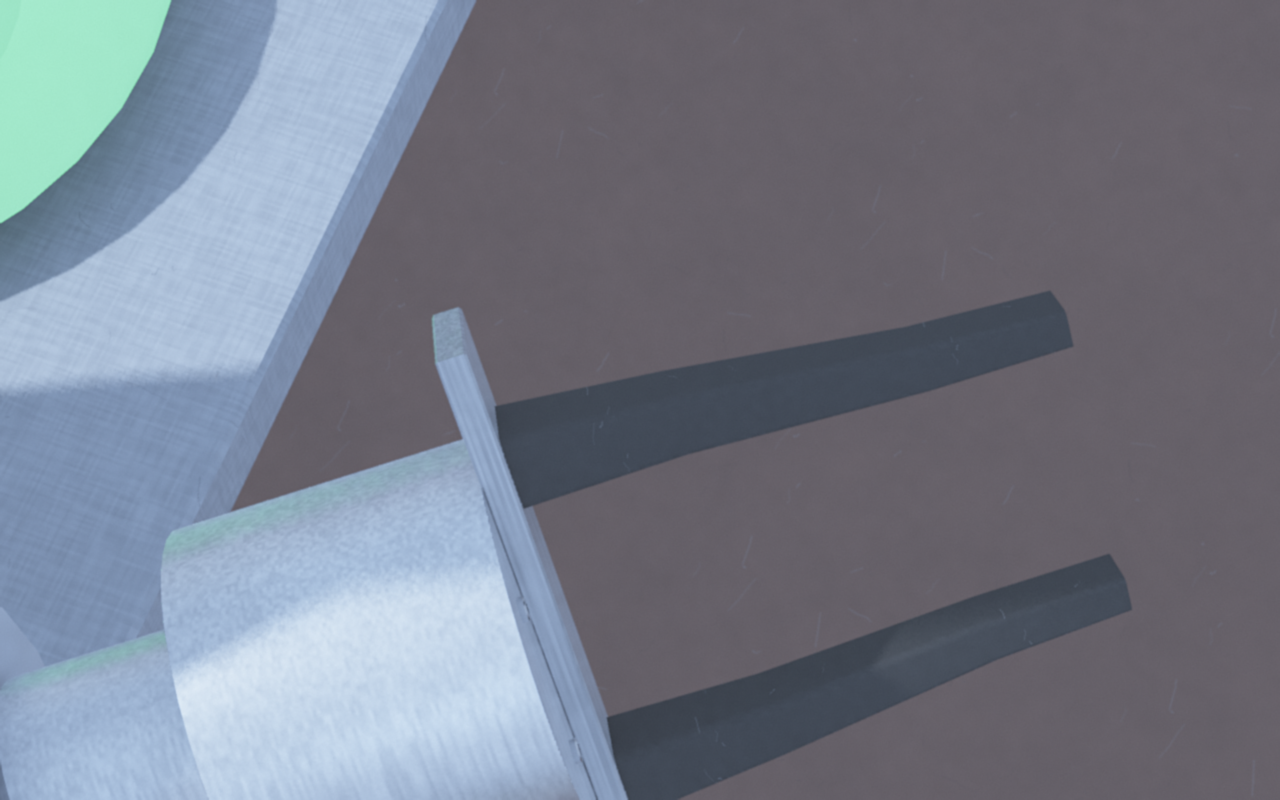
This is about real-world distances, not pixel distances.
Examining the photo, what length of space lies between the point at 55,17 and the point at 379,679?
0.337m

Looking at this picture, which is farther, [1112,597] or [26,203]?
[26,203]

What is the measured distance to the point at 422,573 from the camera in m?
0.414

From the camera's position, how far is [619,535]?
1.609 m

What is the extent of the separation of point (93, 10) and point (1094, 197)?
1.188m

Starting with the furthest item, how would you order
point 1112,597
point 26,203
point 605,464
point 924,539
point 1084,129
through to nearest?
point 1084,129 → point 924,539 → point 26,203 → point 1112,597 → point 605,464

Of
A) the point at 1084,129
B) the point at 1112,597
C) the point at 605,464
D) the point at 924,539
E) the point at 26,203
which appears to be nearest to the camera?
the point at 605,464

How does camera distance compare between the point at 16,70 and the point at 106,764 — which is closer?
the point at 106,764

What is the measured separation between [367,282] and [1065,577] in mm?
1277

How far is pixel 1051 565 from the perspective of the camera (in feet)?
5.257

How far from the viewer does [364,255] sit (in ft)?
5.601

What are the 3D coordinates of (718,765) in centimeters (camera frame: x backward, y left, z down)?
(-45.9, -1.6, 7.5)

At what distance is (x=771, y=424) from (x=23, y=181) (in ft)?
0.964

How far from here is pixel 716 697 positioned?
1.522 feet

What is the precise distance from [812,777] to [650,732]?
109.5 centimetres

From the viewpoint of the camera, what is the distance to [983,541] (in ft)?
5.282

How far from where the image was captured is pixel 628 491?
1.624 metres

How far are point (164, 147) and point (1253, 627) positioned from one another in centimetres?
111.0

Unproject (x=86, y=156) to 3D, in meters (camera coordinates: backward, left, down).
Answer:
(-0.662, 0.164, -0.072)

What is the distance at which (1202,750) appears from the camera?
1544 millimetres

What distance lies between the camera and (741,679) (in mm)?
467

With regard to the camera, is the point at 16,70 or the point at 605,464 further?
the point at 16,70

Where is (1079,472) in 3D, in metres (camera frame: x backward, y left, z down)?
(-1.635, -0.321, 0.053)
